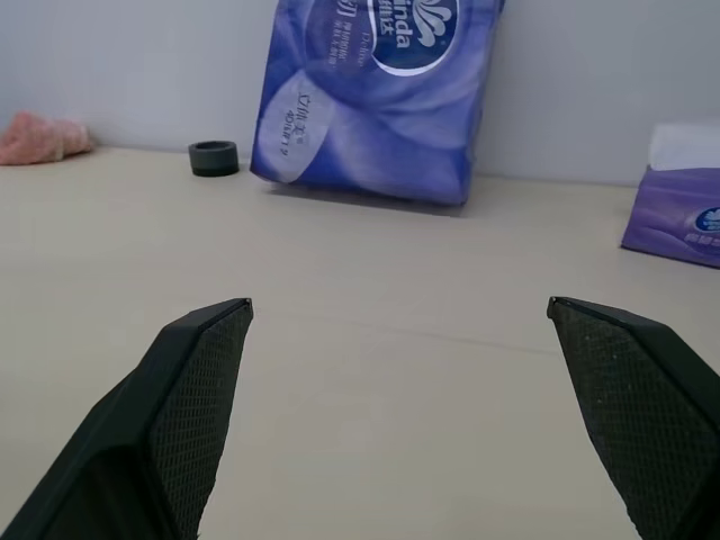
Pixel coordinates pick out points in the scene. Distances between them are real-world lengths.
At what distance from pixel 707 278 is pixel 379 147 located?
30.3 cm

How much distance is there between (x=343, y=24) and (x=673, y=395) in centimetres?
48.0

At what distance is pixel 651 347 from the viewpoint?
72 mm

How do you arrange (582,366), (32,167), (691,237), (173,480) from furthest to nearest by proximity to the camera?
(32,167), (691,237), (582,366), (173,480)

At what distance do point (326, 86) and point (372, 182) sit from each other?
0.372 feet

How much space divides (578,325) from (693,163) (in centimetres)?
38.7

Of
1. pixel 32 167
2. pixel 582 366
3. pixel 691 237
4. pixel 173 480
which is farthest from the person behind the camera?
pixel 32 167

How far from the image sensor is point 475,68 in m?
0.424

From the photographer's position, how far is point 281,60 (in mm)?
478

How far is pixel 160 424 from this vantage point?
61 millimetres

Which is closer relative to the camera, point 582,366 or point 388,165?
point 582,366

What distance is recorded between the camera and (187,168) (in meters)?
0.622

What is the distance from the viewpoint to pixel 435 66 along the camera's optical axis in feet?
1.419

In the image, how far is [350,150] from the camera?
18.11 inches

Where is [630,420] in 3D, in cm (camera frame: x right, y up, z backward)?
(4.7, -2.6, -7.4)

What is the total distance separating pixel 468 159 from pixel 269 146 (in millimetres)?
213

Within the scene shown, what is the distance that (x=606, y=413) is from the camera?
0.265 ft

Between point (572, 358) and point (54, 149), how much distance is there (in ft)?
2.471

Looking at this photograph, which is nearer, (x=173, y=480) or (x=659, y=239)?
(x=173, y=480)

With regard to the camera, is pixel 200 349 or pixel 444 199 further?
pixel 444 199

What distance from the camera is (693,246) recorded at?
356 mm

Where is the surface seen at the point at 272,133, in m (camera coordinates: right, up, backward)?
(-0.089, 0.149, -0.483)

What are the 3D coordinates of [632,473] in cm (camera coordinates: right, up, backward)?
(4.7, -3.4, -7.3)
